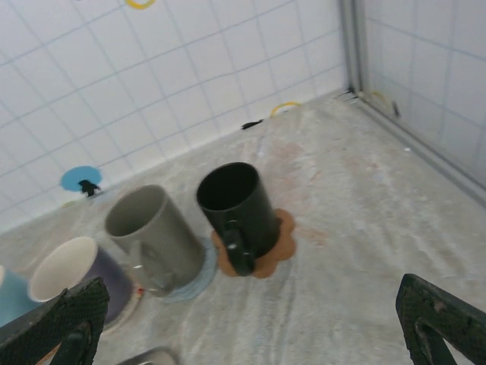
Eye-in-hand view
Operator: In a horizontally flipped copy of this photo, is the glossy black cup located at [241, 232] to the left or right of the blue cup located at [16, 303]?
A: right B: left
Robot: B
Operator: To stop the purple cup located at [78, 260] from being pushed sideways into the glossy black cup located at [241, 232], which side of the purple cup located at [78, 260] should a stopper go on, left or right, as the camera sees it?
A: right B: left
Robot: A
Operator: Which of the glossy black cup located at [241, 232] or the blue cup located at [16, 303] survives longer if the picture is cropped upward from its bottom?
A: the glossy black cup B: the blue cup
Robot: A
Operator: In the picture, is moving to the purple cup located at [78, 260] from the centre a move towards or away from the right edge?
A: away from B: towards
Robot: A
